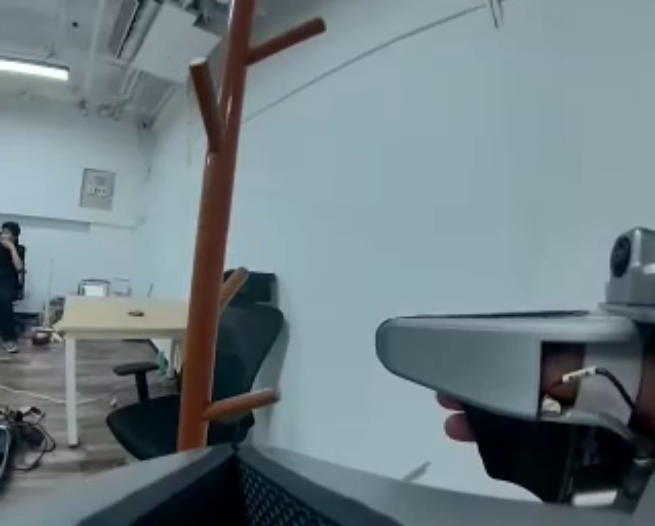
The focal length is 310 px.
(1) Is it the black office chair @ column 237, row 350 or pixel column 424, row 46 that's closer to the camera?
Solution: pixel column 424, row 46
(2) Tell me how far into the scene the desk @ column 116, row 319 sits, measured from the camera. [m]
Solution: 1.48 metres
(3) Please compare pixel column 1, row 274 and pixel column 46, row 171 and say which is nearer to the camera.
Solution: pixel column 1, row 274
(4) What is the depth value of pixel column 286, row 210? [m]
Solution: 1.60 metres
